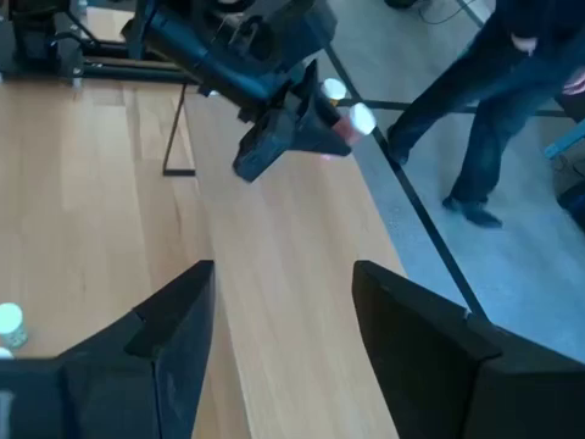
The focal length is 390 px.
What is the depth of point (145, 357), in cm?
6.1
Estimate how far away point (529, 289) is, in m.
1.90
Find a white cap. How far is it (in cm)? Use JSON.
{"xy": [362, 120], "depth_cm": 34.9}
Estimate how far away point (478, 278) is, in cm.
183.3
